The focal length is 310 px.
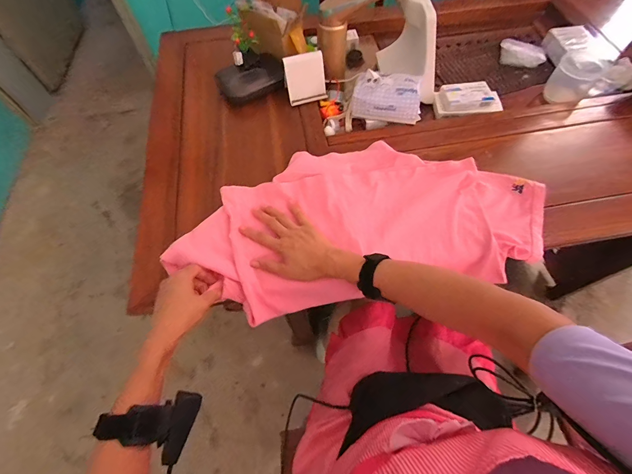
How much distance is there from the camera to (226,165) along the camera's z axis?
2.032ft

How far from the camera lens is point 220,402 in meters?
1.150

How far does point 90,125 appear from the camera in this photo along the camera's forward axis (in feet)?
5.392

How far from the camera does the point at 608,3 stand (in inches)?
36.19

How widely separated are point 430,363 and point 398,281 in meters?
0.344

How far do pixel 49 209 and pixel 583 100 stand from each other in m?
1.991

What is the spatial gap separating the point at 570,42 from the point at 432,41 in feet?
1.583

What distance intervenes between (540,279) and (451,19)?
3.675 feet

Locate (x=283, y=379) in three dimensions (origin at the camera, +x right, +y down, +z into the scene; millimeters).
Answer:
(-119, 518, 1115)

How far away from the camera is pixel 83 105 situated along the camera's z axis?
171.0cm

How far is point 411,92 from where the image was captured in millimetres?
618

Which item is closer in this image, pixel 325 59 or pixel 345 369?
pixel 345 369

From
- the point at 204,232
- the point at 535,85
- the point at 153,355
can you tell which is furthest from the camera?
the point at 535,85

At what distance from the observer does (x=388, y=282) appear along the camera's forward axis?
40.8 cm

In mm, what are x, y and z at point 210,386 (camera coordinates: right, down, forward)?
(-403, 570, 1171)

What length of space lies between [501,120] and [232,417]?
1.252 m

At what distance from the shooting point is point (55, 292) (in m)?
1.252

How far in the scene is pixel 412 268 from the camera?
0.390 m

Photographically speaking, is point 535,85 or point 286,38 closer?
point 286,38

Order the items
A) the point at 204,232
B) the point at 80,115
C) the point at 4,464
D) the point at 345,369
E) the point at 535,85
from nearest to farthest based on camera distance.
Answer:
the point at 204,232 → the point at 345,369 → the point at 535,85 → the point at 4,464 → the point at 80,115

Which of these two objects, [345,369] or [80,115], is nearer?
[345,369]

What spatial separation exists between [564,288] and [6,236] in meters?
2.416

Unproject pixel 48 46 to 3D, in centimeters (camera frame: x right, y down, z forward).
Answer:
(-153.1, -109.0, 175.3)
